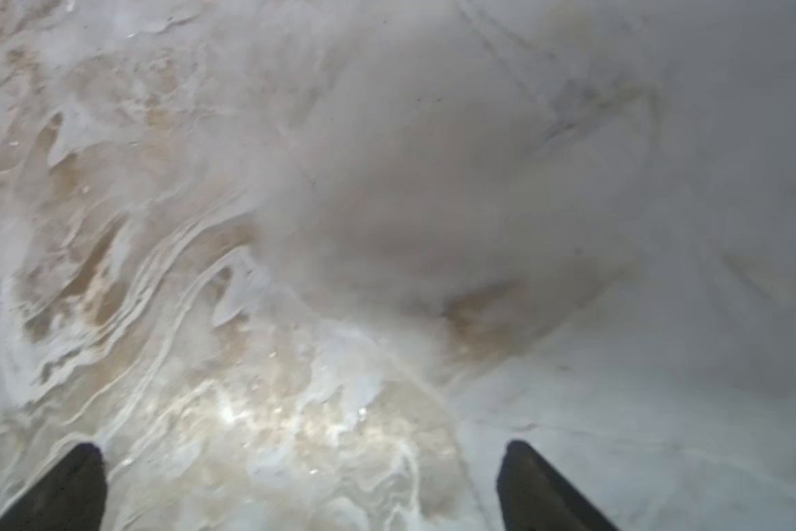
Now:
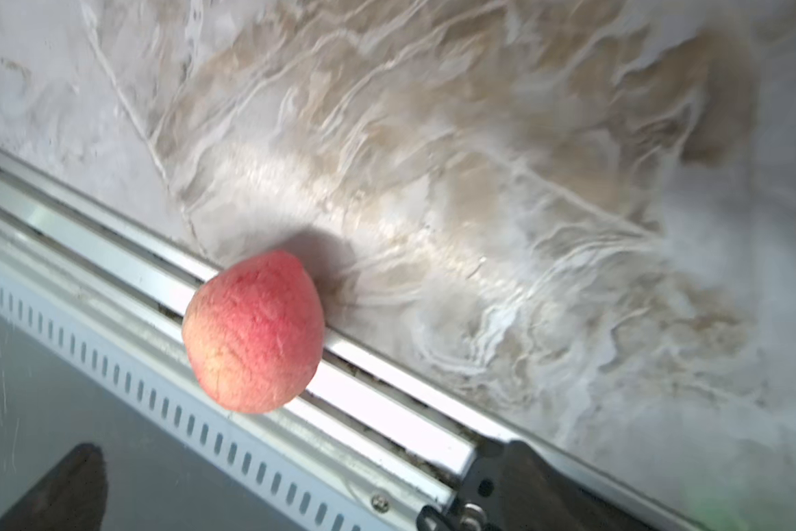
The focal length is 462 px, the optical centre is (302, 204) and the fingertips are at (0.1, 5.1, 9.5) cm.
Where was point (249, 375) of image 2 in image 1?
out of view
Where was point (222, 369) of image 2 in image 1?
out of view
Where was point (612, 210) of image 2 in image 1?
out of view
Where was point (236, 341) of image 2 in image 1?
out of view
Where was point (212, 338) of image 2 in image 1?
out of view
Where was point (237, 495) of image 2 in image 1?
out of view
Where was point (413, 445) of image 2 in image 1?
out of view
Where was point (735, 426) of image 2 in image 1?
out of view
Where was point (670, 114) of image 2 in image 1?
[393, 469]
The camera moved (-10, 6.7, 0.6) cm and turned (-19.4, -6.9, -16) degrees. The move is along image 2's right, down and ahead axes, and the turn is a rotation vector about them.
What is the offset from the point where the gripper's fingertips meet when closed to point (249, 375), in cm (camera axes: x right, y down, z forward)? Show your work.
Match in image 1: out of view, so can't triangulate
Depth ~ 19.9 cm
Right of the camera ~ -2.3 cm
Down from the camera ~ 6.9 cm
Offset = (right, down, depth) - fingertips = (-2.3, 6.9, 19.9) - (0.1, 5.1, 9.5) = (-2.4, 1.8, 10.4) cm
Would closing now pinch that exact spot? no
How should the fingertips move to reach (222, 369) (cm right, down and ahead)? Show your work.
Match in image 1: out of view, so can't triangulate
Depth ~ 20.0 cm
Right of the camera ~ -3.4 cm
Down from the camera ~ 6.7 cm
Offset = (right, down, depth) - fingertips = (-3.4, 6.7, 20.0) - (0.1, 5.1, 9.5) = (-3.5, 1.6, 10.5) cm
Would closing now pinch that exact spot? no
